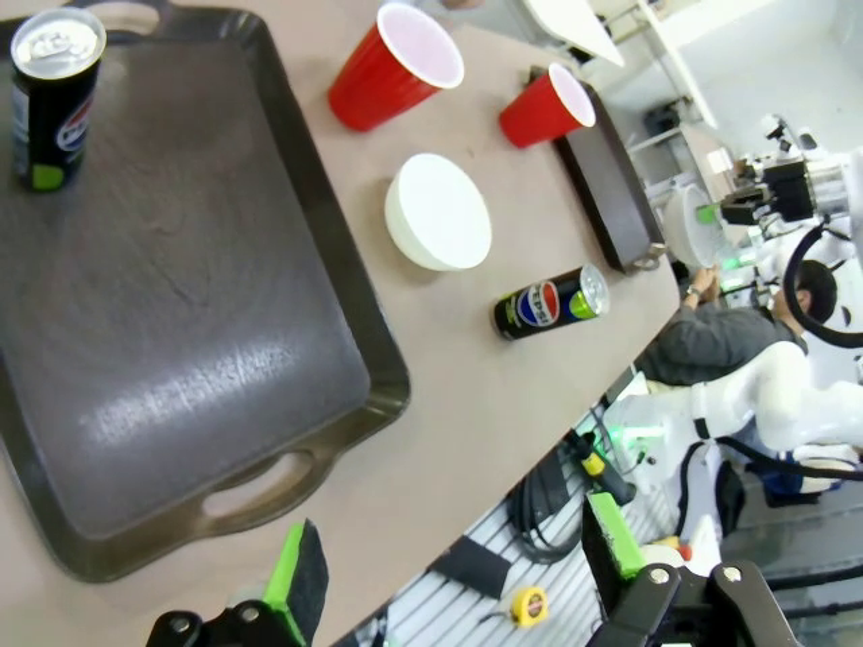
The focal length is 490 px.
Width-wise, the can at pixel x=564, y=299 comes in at 4.5 cm.
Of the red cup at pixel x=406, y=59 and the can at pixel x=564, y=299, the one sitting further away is the can.
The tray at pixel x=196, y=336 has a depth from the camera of 30.1 cm.
